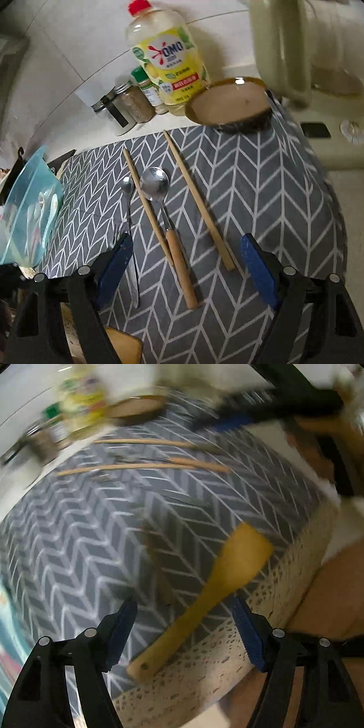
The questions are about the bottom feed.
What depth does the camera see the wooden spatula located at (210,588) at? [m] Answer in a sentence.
The wooden spatula located at (210,588) appears at a camera distance of 0.163 m.
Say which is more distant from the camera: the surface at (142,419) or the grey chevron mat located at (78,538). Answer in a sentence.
Between the surface at (142,419) and the grey chevron mat located at (78,538), the more distant from the lens is the surface at (142,419).
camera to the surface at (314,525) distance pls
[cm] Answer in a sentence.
Relative to the camera, the surface at (314,525) sits at a depth of 19.4 cm.
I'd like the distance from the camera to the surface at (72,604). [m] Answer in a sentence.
Relative to the camera, the surface at (72,604) sits at a depth of 0.154 m.
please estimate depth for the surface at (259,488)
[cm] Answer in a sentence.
The estimated depth of the surface at (259,488) from the camera is 21.6 cm.
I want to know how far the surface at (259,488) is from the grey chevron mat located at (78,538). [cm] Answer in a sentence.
In the real scene, the surface at (259,488) and the grey chevron mat located at (78,538) are separated by 24.8 cm, point to point.
